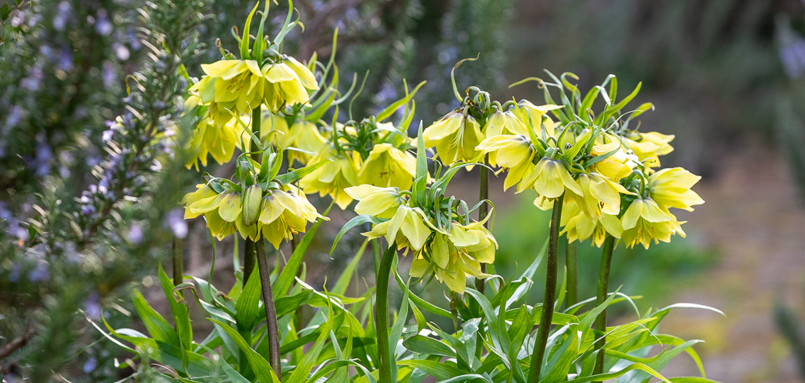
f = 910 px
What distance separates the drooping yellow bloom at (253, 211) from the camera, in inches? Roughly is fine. ~28 in
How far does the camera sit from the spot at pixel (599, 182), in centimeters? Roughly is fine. ~72 cm
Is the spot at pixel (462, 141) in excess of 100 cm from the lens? no
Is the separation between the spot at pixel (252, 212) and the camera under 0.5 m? no
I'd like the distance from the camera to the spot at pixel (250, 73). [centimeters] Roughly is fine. ~80 cm
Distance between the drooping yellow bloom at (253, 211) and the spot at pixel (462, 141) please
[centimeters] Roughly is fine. ~21 cm
